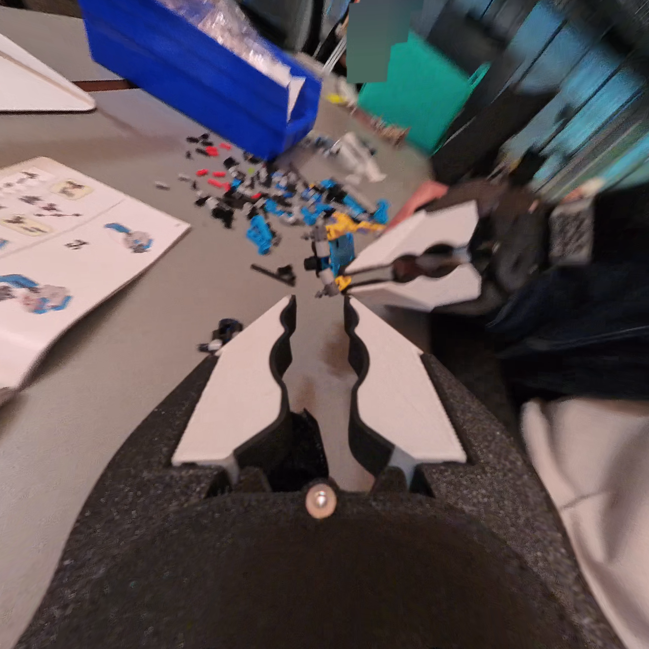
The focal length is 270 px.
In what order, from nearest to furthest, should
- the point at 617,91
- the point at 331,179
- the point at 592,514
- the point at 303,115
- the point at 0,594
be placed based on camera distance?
the point at 0,594 → the point at 592,514 → the point at 331,179 → the point at 303,115 → the point at 617,91

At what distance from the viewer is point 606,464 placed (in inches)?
10.48

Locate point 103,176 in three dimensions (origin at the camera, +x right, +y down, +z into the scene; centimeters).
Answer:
(-20.6, -13.8, 25.4)

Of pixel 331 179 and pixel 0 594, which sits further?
pixel 331 179

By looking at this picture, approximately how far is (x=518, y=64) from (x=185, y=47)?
6432 millimetres

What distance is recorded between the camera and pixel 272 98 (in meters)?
0.356

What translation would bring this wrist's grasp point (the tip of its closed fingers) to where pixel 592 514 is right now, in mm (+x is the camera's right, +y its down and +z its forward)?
(251, 192, 102)

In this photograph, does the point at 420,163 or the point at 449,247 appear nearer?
the point at 449,247

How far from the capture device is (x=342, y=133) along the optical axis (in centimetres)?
75.6

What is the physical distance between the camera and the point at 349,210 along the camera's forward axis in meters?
0.445

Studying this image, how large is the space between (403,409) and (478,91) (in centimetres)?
610.3

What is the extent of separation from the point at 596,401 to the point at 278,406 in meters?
0.385

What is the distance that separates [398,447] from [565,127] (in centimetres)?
708.6

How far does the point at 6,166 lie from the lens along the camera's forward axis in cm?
21.4

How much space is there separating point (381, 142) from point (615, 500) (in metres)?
1.043

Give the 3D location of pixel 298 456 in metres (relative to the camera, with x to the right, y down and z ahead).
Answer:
(-0.016, 0.084, 0.172)

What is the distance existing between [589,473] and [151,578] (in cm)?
38.9

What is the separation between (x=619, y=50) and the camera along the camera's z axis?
4001 mm

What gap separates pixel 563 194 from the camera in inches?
184.87

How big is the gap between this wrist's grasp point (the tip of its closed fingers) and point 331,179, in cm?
41.6

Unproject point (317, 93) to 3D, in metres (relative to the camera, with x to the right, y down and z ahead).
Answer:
(-0.012, -0.427, 0.503)

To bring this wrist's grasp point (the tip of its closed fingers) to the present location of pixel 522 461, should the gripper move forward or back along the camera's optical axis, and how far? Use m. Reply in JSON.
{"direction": "back", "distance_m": 0.090}

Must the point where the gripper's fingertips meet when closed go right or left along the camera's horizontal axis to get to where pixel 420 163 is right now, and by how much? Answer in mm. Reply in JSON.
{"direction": "right", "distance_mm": 358}

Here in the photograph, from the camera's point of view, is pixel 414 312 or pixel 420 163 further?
pixel 420 163

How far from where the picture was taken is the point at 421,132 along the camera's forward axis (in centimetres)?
114.6

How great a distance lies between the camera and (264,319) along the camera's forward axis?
113mm

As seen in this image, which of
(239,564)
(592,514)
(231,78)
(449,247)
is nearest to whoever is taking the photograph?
(239,564)
